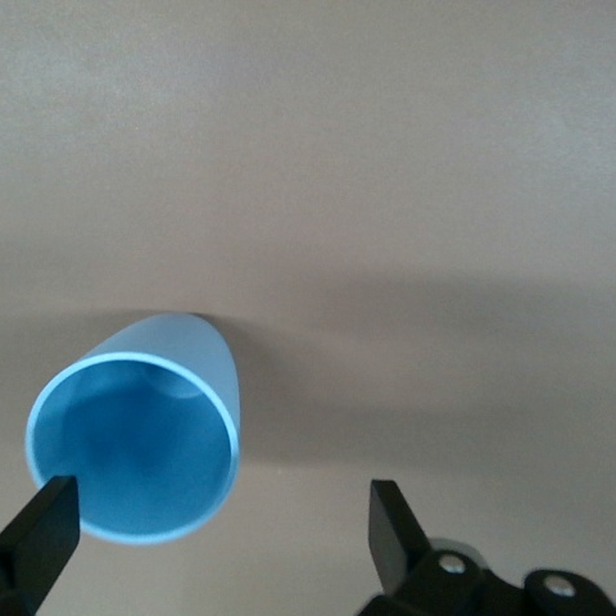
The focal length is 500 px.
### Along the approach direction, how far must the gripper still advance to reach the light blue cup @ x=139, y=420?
around 9 cm

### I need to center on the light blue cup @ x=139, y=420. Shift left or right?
left

